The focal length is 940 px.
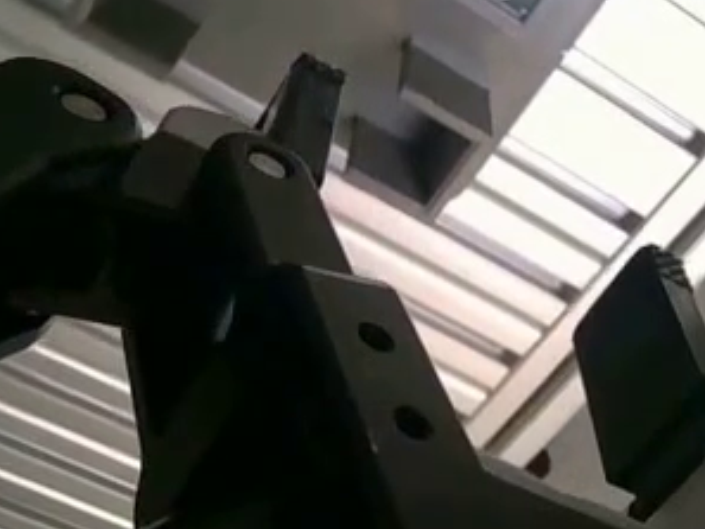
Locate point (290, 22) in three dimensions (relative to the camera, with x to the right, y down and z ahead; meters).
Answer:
(-0.020, -0.080, 0.310)

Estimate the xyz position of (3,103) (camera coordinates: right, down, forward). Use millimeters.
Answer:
(-36, -17, 100)

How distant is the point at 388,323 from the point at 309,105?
52mm

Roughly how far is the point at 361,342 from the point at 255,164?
1.31 inches

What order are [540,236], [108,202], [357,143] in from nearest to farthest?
[108,202], [357,143], [540,236]

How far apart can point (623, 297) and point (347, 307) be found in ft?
0.23

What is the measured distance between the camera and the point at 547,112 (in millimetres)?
327

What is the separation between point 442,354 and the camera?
391mm

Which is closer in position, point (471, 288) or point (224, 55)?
point (224, 55)

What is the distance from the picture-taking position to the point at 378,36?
1.017ft

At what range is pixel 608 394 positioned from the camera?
0.445 ft

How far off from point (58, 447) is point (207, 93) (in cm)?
19.2

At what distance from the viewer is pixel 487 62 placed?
311 mm

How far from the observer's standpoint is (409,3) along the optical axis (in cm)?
30.2

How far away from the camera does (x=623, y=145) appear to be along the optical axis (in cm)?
33.2

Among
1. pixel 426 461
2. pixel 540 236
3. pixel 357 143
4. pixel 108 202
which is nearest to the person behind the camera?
pixel 426 461

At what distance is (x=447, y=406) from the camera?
8.3 cm

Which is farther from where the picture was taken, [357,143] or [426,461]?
[357,143]

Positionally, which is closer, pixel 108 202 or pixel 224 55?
pixel 108 202

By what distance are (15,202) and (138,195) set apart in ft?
0.04

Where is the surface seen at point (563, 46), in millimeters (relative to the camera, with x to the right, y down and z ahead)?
(71, -73, 306)

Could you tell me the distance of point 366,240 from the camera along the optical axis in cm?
36.5

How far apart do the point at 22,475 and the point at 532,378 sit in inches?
9.37
